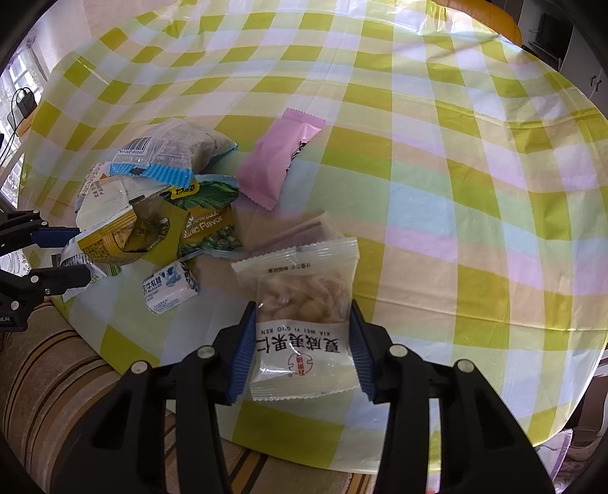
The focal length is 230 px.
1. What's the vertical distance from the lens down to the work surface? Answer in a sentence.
It's 130 millimeters up.
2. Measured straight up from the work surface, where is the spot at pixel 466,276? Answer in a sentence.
Its height is 0 millimeters.
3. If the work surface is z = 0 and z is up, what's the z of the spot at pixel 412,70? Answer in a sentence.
Its height is 19 millimeters.
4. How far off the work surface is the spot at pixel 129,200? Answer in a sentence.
It's 49 millimeters up.
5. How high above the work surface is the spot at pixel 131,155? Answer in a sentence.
It's 53 millimeters up.
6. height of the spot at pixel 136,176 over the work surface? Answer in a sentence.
It's 48 millimeters up.
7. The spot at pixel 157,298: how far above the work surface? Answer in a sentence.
Its height is 16 millimeters.
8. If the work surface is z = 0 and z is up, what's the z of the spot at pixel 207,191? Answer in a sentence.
It's 31 millimeters up.
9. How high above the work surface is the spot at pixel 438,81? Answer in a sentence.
Its height is 22 millimeters.
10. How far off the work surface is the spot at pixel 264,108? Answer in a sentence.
Its height is 0 millimeters.
